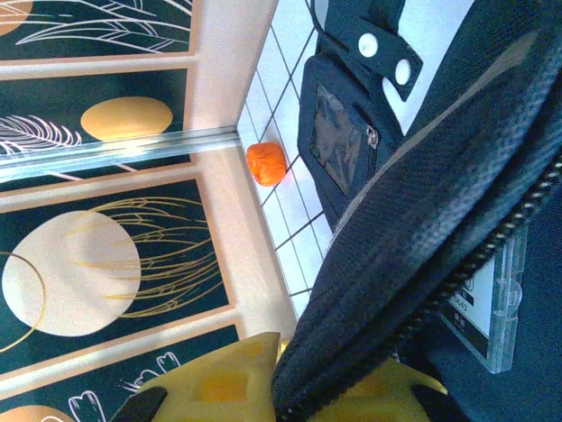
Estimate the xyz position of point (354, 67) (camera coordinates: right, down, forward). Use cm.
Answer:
(5.2, -10.3, 25.7)

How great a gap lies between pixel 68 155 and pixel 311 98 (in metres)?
0.643

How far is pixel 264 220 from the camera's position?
0.799 m

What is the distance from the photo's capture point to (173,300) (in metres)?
0.753

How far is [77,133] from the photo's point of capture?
2.363ft

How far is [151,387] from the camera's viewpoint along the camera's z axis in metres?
0.064

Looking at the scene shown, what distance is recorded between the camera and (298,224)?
0.622 meters

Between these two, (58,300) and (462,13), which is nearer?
(462,13)

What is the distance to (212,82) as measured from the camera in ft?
2.324

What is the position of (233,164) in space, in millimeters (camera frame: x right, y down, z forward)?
(-119, -115, 889)

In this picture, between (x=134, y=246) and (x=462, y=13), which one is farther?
(x=134, y=246)

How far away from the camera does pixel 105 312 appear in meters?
0.708

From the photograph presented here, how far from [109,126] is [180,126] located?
0.153 meters

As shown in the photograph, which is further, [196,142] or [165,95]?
[196,142]

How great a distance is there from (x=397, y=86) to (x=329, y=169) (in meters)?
0.141

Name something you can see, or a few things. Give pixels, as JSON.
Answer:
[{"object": "clear-cased card", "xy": [490, 307]}]

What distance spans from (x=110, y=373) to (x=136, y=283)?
0.582ft

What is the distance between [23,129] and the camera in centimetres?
65.9
